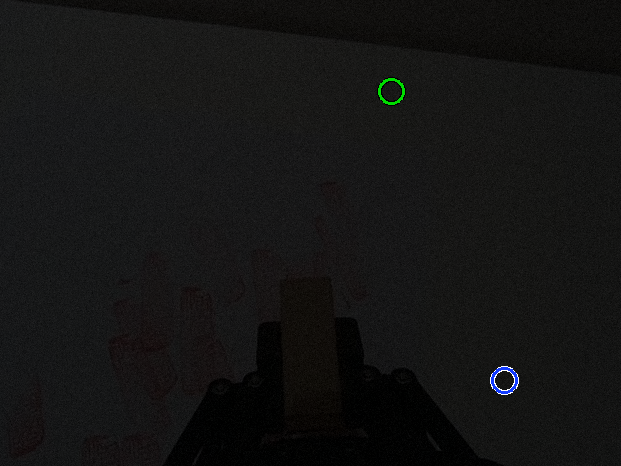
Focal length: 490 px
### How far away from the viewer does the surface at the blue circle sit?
Approximately 169 millimeters.

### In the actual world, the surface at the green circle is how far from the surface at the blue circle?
roughly 124 millimeters

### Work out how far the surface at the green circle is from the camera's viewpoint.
Close to 214 millimeters.

